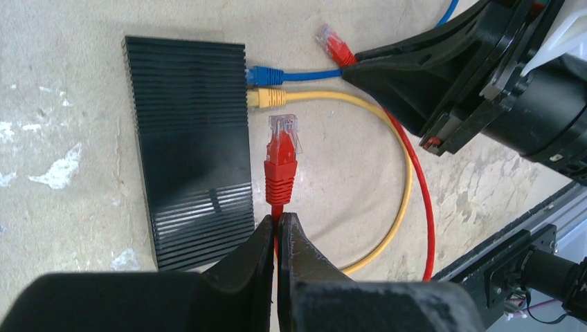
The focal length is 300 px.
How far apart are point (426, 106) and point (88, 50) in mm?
214

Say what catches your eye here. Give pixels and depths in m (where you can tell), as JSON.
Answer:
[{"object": "red plug", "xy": [282, 159], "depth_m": 0.130}, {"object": "red cable", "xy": [426, 201]}]

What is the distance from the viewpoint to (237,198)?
0.654 feet

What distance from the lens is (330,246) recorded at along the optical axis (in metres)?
0.285

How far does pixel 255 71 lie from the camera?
0.199 metres

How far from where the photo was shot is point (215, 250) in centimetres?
19.9

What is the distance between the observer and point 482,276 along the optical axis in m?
0.436

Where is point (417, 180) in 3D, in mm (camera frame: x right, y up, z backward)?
(132, -14, -328)

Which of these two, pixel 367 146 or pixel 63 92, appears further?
pixel 367 146

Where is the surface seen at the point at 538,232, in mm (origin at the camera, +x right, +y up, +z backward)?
(411, -110, -503)

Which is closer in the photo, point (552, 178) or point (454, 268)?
point (454, 268)

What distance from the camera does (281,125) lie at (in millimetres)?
133

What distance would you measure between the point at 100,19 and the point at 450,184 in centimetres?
37.0

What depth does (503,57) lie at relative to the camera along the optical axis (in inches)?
5.61

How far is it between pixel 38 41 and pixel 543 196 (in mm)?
663

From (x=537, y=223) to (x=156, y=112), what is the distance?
610mm

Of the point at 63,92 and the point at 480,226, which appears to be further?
the point at 480,226

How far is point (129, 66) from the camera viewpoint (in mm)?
156
